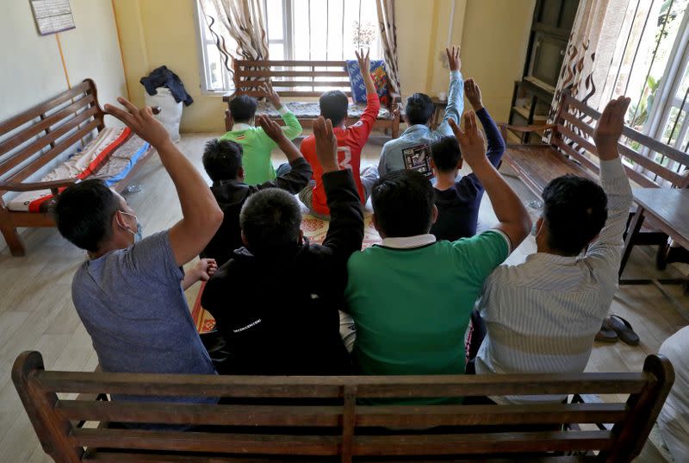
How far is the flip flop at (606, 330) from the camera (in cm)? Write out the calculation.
Opposite edges: (606, 318), (606, 342)
Real span ≈ 13.2 cm
Span in the image = 342 - 318 = 24 px
Focal length ≈ 460 px
Depth = focal length × real span / span in the image = 460 × 13.2 / 24 = 253.0 cm
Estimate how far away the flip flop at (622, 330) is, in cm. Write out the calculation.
Opposite edges: (612, 314), (635, 346)
Real span ≈ 21.1 cm
Span in the image = √((635 - 612)² + (346 - 314)²) = 39 px
Depth = focal length × real span / span in the image = 460 × 21.1 / 39 = 248.9 cm
